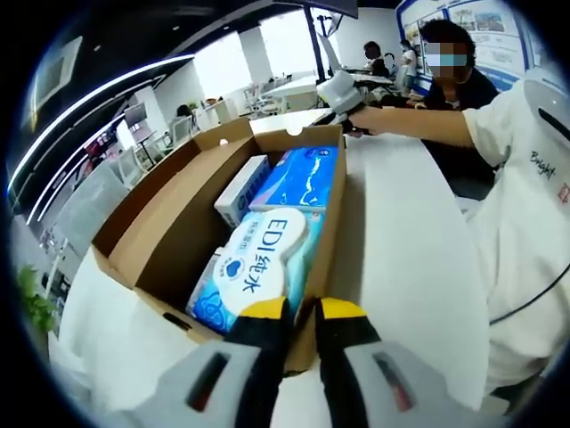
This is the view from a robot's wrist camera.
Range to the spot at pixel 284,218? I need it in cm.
17.7 centimeters

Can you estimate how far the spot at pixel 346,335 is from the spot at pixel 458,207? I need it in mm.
278 millimeters

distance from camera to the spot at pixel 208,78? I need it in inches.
134.9 inches

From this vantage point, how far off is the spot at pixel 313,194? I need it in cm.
20.1 centimeters

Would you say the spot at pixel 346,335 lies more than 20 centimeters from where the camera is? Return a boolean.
false

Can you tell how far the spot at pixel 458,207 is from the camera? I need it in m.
0.212 meters

